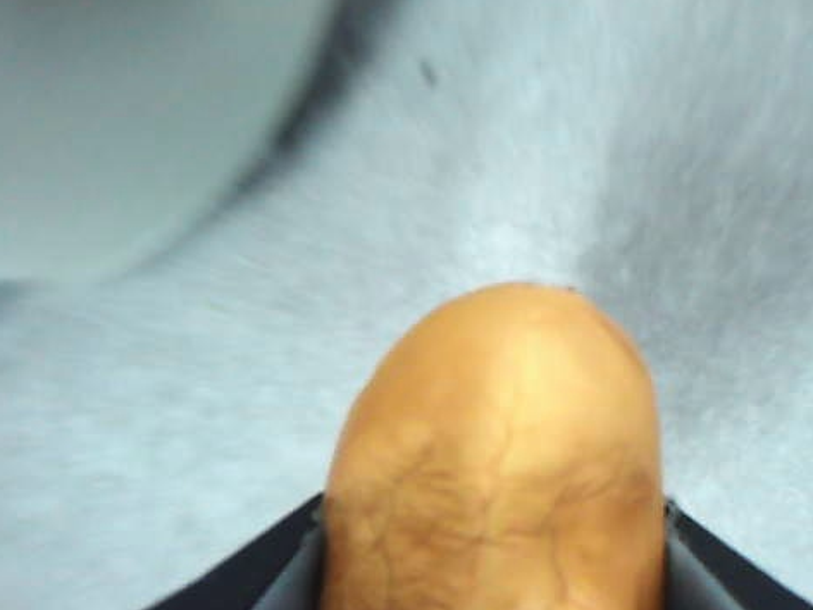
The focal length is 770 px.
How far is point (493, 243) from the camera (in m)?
0.23
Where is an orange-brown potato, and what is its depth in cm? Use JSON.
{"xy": [495, 567], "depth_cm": 9.0}
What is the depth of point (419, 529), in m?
0.09
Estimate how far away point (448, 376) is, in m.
0.10
